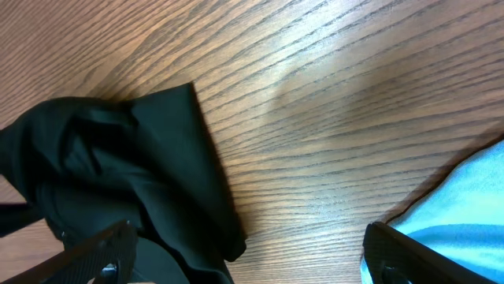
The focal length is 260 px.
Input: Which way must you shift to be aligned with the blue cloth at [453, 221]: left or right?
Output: Right.
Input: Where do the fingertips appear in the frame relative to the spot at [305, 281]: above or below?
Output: Above.
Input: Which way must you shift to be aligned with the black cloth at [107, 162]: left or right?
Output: Left.
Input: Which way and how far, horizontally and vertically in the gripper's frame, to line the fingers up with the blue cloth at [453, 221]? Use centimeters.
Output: 14 cm right, 5 cm down.
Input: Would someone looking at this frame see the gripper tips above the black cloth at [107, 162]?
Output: No.
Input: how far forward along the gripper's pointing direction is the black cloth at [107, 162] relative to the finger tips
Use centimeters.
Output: 11 cm.
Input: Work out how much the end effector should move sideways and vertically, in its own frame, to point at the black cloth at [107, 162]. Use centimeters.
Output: 12 cm left, 3 cm down.
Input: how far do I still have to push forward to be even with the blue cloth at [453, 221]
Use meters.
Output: 0.06 m.
